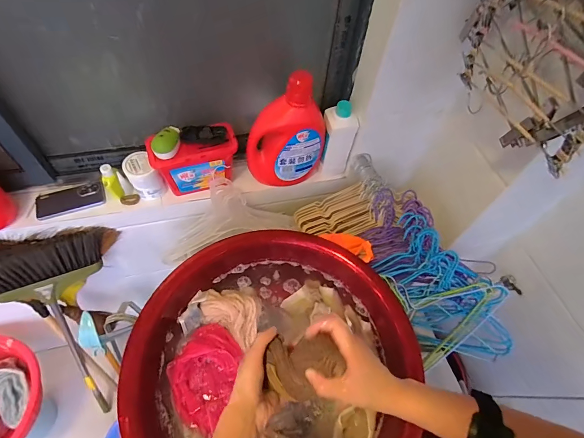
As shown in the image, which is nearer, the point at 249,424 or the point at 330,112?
the point at 249,424

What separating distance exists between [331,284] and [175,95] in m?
0.61

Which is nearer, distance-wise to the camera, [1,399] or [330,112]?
[330,112]

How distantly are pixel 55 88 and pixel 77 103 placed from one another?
5.2cm

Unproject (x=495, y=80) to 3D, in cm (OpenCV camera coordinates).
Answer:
(37.8, -25.7, 60.0)

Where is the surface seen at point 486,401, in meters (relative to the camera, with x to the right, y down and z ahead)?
(0.211, 0.198, 0.351)

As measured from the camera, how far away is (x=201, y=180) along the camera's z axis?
886 mm

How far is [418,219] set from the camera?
2.759 feet

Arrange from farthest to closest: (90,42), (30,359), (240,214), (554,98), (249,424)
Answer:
1. (30,359)
2. (240,214)
3. (90,42)
4. (554,98)
5. (249,424)

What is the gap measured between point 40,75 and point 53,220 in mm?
373

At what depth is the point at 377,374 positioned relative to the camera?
382 mm

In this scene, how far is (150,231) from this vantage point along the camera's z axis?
1227mm

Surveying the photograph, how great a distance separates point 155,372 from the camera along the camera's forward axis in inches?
25.82

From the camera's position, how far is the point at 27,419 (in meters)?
1.09

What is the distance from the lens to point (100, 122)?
837 mm

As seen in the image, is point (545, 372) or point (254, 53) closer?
point (254, 53)

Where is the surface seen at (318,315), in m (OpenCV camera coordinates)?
(0.062, 0.230, 0.768)

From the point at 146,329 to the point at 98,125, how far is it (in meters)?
0.55

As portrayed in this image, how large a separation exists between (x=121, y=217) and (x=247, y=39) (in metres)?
0.59

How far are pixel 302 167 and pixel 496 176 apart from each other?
48.6cm

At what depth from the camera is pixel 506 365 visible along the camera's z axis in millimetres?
1061

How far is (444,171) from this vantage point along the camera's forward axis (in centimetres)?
92.8

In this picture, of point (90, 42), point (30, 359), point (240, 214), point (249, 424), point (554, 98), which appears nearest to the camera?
point (249, 424)
